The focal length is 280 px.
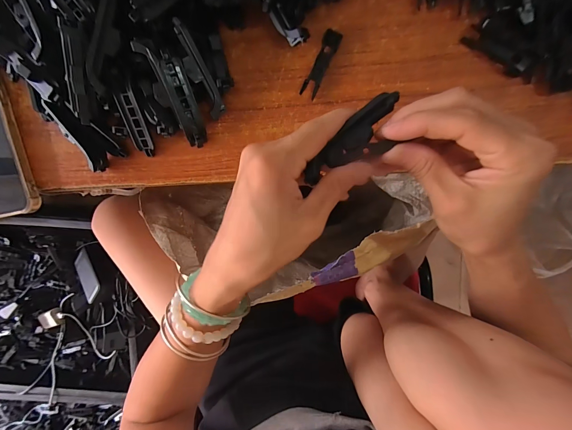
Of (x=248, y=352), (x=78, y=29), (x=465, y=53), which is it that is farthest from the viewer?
(x=248, y=352)

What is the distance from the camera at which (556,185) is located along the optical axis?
60.5 cm

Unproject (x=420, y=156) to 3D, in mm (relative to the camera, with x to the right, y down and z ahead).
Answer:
(80, -35, 164)

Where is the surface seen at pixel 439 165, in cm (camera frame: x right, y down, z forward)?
(9.1, -2.9, 16.4)

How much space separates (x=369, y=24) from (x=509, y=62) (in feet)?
0.377

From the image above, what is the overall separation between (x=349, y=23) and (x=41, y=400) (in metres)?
1.019

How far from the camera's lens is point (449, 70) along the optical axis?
0.232m

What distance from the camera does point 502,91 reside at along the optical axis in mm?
231

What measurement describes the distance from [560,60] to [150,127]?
0.337 meters

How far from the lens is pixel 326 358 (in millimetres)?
349

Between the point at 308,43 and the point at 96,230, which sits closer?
the point at 308,43

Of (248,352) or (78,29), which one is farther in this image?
(248,352)

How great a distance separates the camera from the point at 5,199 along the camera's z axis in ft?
0.887

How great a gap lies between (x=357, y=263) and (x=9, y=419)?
39.80 inches

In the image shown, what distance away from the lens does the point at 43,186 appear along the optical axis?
27.5 centimetres

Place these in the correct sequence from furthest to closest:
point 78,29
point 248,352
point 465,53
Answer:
point 248,352 → point 465,53 → point 78,29

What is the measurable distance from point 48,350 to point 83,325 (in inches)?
4.20

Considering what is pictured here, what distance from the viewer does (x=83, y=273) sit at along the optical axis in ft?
1.996

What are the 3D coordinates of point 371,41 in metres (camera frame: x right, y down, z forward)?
(0.073, -0.147, 0.234)

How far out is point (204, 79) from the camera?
0.230 metres

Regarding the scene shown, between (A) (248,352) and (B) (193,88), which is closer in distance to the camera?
(B) (193,88)

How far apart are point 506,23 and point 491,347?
0.242m

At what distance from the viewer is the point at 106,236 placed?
1.291ft
